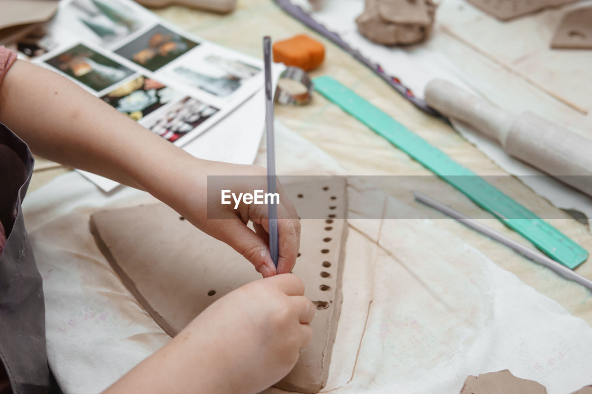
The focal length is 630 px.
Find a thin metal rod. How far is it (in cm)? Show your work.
Location: (270, 153)
Endpoints: (266, 35), (275, 266)
Size in the image = √((275 - 266)² + (266 - 35)²) = 231 px
Physical size ≈ 15.1 cm
Distance from the camera = focal length · physical size / size in the image = 630 · 15.1 / 231 = 41.2 cm
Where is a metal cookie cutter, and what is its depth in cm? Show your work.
Location: (294, 87)
Endpoints: (286, 104), (301, 69)
Size in the image = √((301 - 286)² + (104 - 69)²) = 38 px
Physical size ≈ 3.9 cm
Distance from the camera = focal length · physical size / size in the image = 630 · 3.9 / 38 = 64.7 cm
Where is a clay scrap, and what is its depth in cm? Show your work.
Location: (501, 384)
Endpoints: (465, 383), (544, 386)
Size in the image = √((544 - 465)² + (386 - 383)²) = 79 px
Physical size ≈ 5.2 cm
Distance from the camera = focal length · physical size / size in the image = 630 · 5.2 / 79 = 41.5 cm
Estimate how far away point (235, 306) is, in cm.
38.2
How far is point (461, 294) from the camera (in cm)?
46.9
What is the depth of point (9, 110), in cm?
47.2
